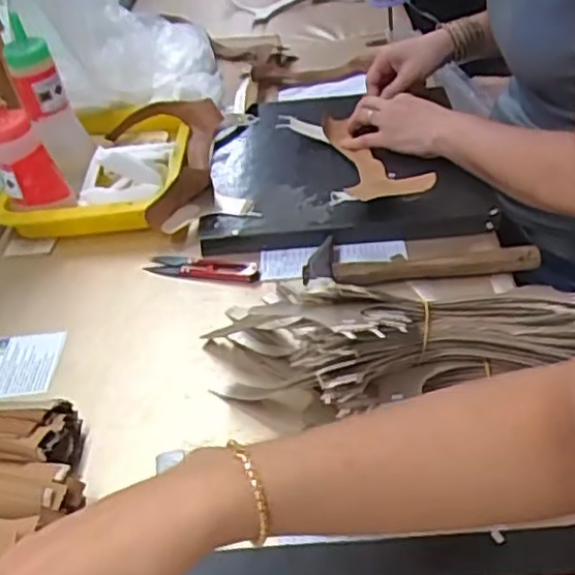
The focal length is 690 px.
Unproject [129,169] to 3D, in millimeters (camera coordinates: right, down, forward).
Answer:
(-167, -126, 739)

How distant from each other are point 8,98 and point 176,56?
23.6cm

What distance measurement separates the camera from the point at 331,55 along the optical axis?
1092mm

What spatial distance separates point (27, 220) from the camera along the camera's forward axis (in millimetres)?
726

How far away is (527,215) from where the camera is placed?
2.410 ft

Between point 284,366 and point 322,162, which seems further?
point 322,162

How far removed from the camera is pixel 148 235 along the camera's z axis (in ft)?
2.35

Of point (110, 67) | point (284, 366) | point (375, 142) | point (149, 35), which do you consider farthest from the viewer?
point (149, 35)

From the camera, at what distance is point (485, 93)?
3.510ft

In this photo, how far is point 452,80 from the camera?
102.3 centimetres

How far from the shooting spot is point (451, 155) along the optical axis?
70.1cm

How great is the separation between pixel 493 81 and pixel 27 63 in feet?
2.27

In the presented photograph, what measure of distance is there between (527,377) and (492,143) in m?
0.35

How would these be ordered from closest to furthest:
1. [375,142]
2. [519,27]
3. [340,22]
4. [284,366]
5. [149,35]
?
[284,366] → [519,27] → [375,142] → [149,35] → [340,22]

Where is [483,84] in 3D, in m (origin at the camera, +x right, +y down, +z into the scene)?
(0.298, -0.309, 1.038)

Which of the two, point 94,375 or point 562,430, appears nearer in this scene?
point 562,430

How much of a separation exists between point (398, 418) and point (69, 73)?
676 millimetres

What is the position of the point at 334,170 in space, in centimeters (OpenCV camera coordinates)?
(5.2, -13.0, 76.5)

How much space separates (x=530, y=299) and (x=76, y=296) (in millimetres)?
417

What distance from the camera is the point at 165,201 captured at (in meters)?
0.69

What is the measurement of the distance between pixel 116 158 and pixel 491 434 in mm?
525

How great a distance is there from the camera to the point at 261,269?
677 millimetres

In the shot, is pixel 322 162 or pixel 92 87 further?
pixel 92 87
